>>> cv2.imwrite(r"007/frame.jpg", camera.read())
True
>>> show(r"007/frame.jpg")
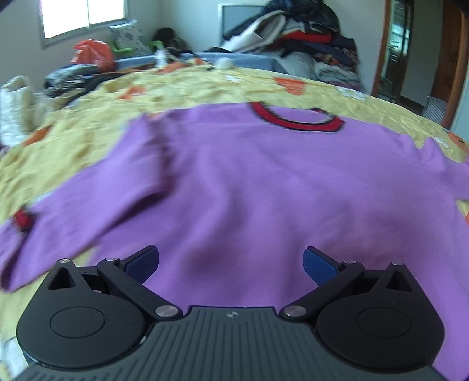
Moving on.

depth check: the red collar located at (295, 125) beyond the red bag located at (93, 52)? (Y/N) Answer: N
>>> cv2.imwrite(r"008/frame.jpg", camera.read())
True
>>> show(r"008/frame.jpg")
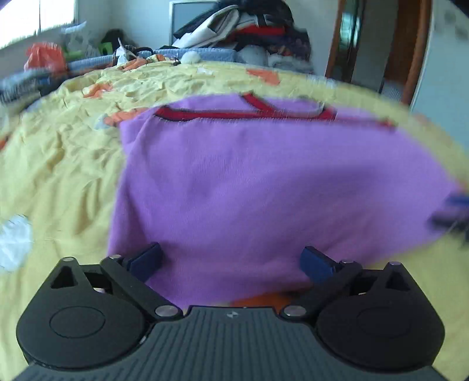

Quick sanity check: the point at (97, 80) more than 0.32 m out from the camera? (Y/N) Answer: Y
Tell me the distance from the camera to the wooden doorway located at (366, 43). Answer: 2.45 m
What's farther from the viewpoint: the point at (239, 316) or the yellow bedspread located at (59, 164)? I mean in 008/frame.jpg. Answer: the yellow bedspread located at (59, 164)
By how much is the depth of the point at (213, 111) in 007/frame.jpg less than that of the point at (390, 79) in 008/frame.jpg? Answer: 1.37 m
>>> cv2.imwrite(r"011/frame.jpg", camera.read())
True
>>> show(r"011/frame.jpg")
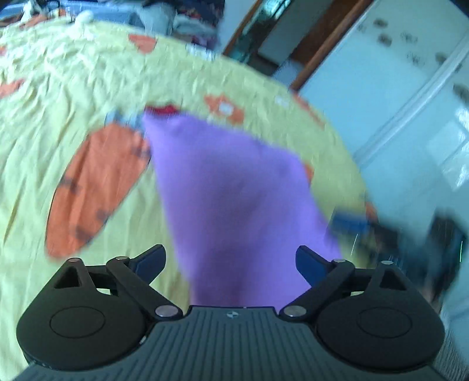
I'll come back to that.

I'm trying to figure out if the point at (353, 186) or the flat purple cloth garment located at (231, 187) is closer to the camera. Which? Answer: the flat purple cloth garment located at (231, 187)
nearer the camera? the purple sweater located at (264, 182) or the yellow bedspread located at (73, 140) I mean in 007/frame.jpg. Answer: the purple sweater
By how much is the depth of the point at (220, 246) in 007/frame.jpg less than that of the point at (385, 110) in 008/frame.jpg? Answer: 0.28 m
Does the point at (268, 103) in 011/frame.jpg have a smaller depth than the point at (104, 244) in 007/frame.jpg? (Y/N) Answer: N
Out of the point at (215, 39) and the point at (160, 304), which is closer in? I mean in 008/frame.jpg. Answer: the point at (160, 304)
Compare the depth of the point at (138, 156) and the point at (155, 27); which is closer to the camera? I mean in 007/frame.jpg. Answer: the point at (138, 156)
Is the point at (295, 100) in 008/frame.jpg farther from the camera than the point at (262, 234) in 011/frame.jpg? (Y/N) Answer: Y
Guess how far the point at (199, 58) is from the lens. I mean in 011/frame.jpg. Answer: 0.53 m
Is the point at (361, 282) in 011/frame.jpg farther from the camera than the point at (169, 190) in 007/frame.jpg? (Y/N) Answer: N
